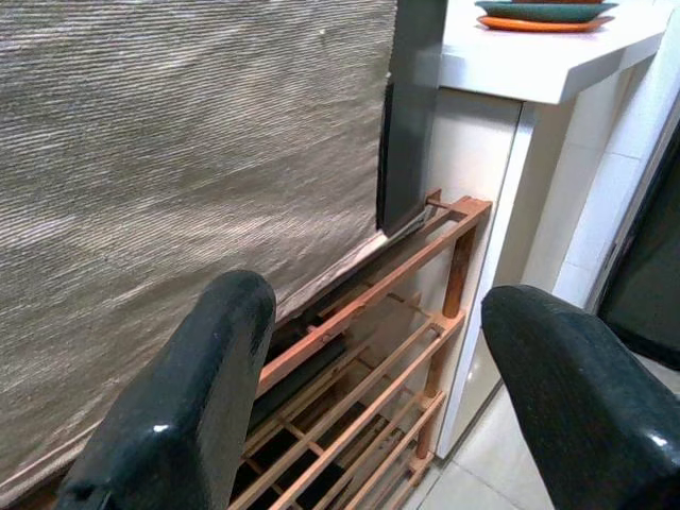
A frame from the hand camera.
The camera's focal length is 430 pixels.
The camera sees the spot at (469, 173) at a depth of 53.2 centimeters.
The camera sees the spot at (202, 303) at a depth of 8.2 centimeters.
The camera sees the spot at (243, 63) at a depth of 21.0 centimeters.
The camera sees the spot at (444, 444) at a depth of 79.5 centimeters.
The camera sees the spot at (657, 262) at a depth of 100.0 centimeters.
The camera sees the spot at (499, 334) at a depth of 9.6 centimeters.
